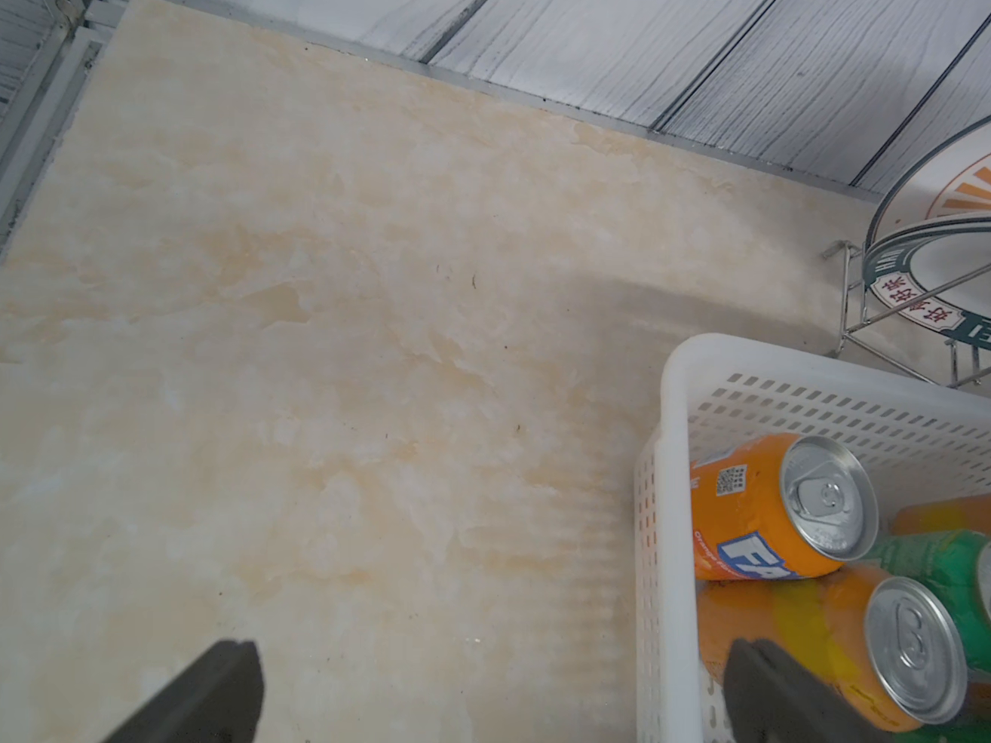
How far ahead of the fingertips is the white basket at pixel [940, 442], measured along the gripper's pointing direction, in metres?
0.20 m
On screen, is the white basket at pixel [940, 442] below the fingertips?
no
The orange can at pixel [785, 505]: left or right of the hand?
right
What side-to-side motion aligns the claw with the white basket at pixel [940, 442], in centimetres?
right 29 cm
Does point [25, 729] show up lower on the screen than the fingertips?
yes
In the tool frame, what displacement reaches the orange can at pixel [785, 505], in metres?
right 0.14 m, down 0.07 m, forward 0.11 m
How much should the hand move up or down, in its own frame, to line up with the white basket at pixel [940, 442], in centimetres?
down 10 cm
